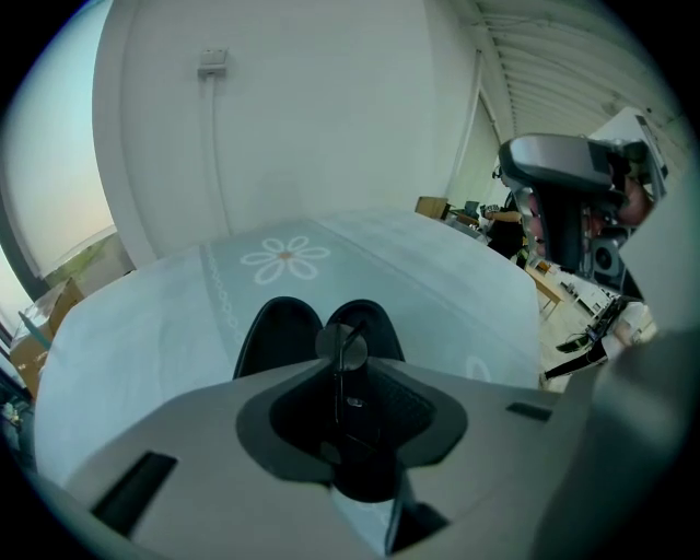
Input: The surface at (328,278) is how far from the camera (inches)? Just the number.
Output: 9.9
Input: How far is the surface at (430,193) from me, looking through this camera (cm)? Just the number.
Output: 126.6
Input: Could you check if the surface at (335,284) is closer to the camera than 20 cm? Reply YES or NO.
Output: NO.
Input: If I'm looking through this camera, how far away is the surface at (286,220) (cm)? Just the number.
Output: 64.9
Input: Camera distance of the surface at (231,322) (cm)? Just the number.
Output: 16.9
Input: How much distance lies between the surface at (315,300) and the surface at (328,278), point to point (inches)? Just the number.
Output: 1.9
